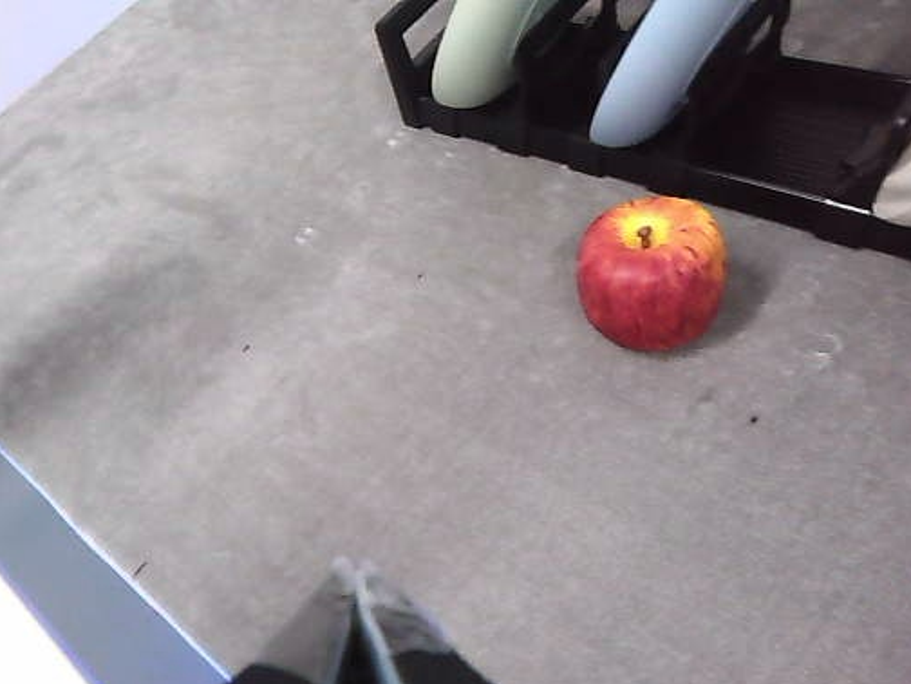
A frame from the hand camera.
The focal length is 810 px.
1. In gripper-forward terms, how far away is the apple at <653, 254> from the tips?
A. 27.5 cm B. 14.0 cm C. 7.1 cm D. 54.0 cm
A.
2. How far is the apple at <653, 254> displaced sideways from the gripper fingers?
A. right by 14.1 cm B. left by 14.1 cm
A.
